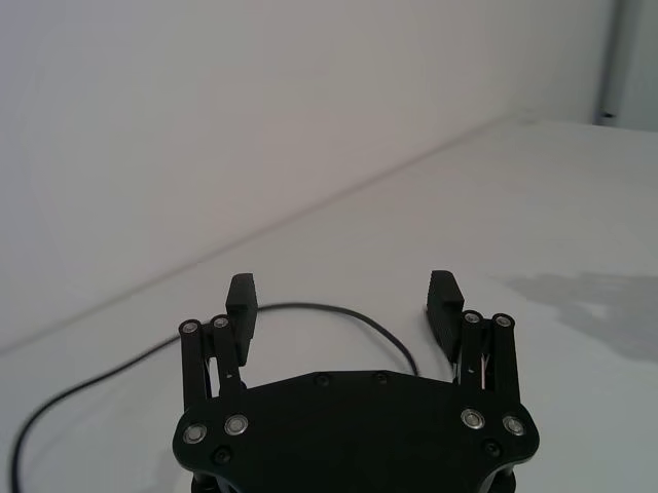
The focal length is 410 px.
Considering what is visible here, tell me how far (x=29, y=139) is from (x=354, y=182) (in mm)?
388

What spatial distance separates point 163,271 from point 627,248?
475mm

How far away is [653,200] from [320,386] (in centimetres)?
46.4

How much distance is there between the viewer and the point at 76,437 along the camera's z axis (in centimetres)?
30.5

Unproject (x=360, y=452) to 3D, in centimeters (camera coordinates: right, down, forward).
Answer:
(0.8, 4.8, 9.4)

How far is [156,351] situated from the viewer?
1.233ft

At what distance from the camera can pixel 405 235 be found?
1.495 feet

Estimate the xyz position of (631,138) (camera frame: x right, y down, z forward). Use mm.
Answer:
(417, -151, 549)

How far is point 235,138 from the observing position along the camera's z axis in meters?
0.466

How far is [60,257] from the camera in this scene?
400mm

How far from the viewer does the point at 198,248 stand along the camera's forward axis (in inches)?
19.15

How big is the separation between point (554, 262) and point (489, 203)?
0.129 metres

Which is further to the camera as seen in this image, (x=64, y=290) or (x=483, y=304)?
(x=64, y=290)

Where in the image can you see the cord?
[329, 307]

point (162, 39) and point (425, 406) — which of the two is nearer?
point (425, 406)

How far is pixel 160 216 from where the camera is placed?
0.446 metres

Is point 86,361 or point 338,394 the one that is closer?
point 338,394

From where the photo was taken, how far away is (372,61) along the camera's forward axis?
540 mm
